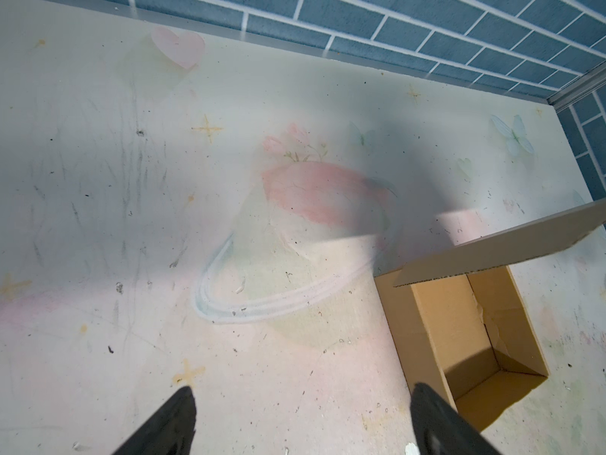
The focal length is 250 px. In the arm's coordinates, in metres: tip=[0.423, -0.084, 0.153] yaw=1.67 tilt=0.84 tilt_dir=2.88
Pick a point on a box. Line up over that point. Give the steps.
Box: pixel (466, 343)
Going straight down, the gripper lands at: (236, 362)
Error right in the picture ≈ 0.284 m
Error up in the picture ≈ 0.011 m
Picture right, in the arm's axes = (cos(yaw), sin(yaw)) = (cos(1.67), sin(1.67)) = (-0.099, 0.995)
Picture up, in the arm's axes = (-sin(yaw), cos(yaw)) = (-0.995, -0.099)
Move = error right · picture right + error up · picture up = 0.284 · (-0.099, 0.995) + 0.011 · (-0.995, -0.099) = (-0.039, 0.281) m
New position = tip + move = (0.423, -0.084) + (-0.039, 0.281) = (0.384, 0.197) m
Length of the move = √((-0.039)² + 0.281²) = 0.284 m
Lined up before the move (within 0.02 m)? 0.284 ≥ 0.02, so no
